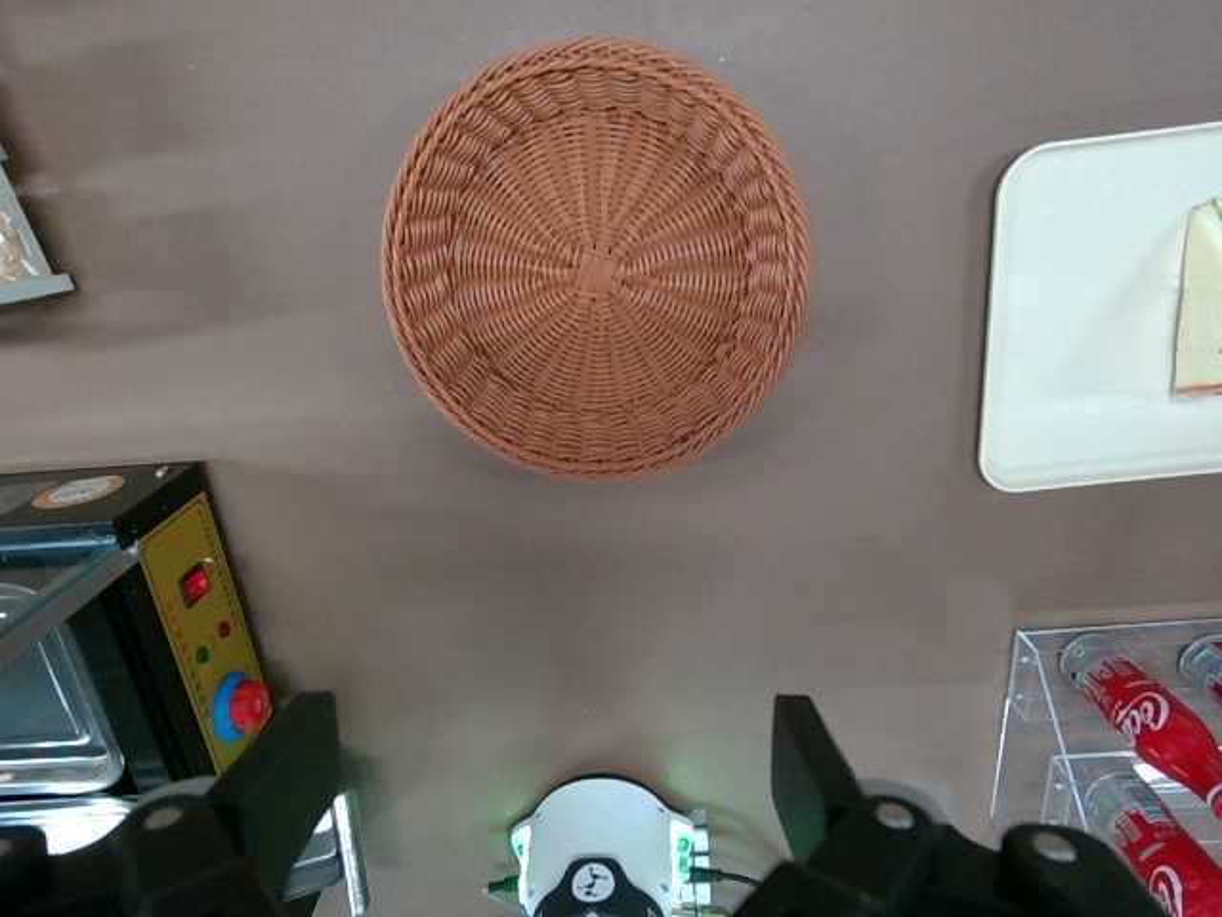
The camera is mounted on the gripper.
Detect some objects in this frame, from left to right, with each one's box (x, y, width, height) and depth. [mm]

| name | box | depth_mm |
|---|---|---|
| round wicker basket | [382, 38, 429, 442] | 537 |
| white rectangular tray | [978, 122, 244, 369] | 538 |
| clear plastic bin | [991, 619, 231, 243] | 711 |
| red coca-cola bottle | [1060, 632, 162, 186] | 563 |
| red coca-cola bottle | [1085, 772, 137, 145] | 527 |

